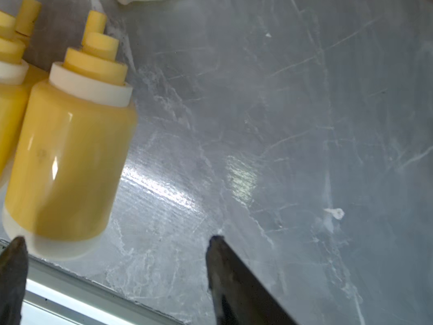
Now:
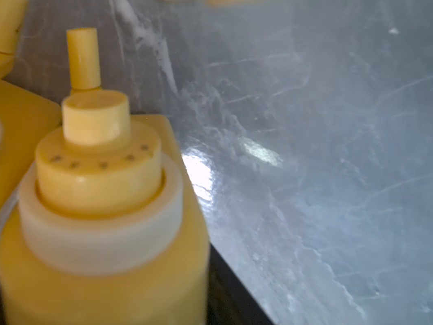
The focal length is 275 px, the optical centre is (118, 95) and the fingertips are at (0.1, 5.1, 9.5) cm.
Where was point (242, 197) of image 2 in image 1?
[181, 149]
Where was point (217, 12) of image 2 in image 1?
[160, 18]
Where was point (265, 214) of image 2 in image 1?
[197, 162]
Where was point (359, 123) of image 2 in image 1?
[254, 95]
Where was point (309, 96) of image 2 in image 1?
[221, 76]
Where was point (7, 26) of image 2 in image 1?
[27, 18]
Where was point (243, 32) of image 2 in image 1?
[176, 33]
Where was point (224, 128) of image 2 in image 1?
[167, 97]
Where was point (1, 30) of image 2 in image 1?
[23, 20]
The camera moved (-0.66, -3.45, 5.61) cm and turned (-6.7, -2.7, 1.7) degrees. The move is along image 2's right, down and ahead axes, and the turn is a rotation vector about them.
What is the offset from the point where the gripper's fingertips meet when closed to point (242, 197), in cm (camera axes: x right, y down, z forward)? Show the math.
Match in image 1: (181, 149)
Lens distortion: small
Without the rotation = (181, 149) rotated by (6.7, 2.7, -1.7) degrees = (195, 115)
Shift in y = 115 - 197 = -82 px
Pixels from centre = 115 - 95 = 20 px
Depth = (focal length × move down - pixels from centre × move ahead) / shift = (275 × (-3.45) - 20 × 5.61) / (-82) = (-948.75 - 112.2) / (-82) = -1060.95 / (-82) = 12.9 cm
Right of the camera ≈ 5.8 cm
Down from the camera ≈ 4.5 cm
From the fingertips = (right, down, depth) - fingertips = (5.8, 4.5, 12.9) - (0.1, 5.1, 9.5) = (5.7, -0.6, 3.4) cm
Between the fingers? no
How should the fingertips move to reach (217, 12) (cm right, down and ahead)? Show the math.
Match in image 1: (160, 18)
Lens distortion: small
Without the rotation = (160, 18) rotated by (6.7, 2.7, -1.7) degrees = (172, -20)
Shift in x = 172 - 217 = -45 px
Pixels from centre = 172 - 118 = 54 px
Depth = (focal length × move right - pixels from centre × move ahead) / shift = (275 × (-0.66) - 54 × 5.61) / (-45) = (-181.5 - 302.94) / (-45) = -484.44 / (-45) = 10.8 cm
Right of the camera ≈ 3.9 cm
Down from the camera ≈ -3.0 cm
From the fingertips = (right, down, depth) - fingertips = (3.9, -3.0, 10.8) - (0.1, 5.1, 9.5) = (3.8, -8.1, 1.3) cm
Between the fingers? no
